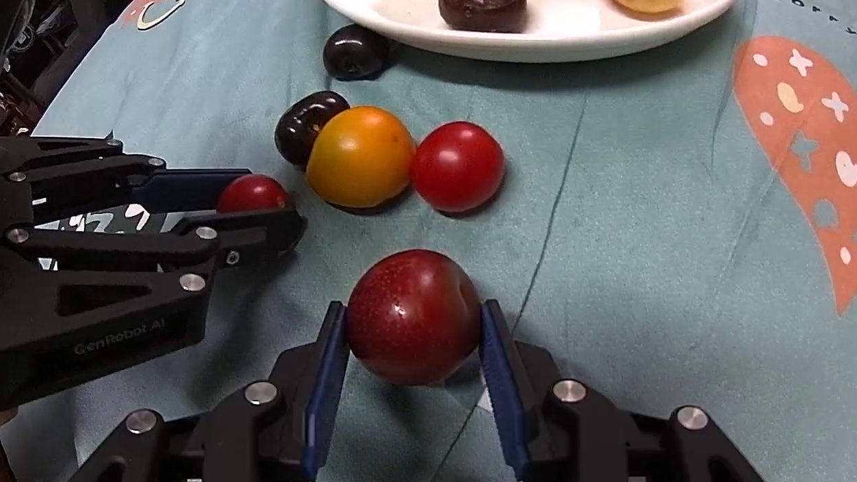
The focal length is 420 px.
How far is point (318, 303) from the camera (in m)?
0.154
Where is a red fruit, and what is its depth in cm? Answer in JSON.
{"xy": [413, 310], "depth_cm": 10.2}
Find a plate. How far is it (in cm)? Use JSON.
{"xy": [576, 20], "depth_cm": 17.8}
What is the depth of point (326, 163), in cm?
15.3
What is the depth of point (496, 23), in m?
0.169
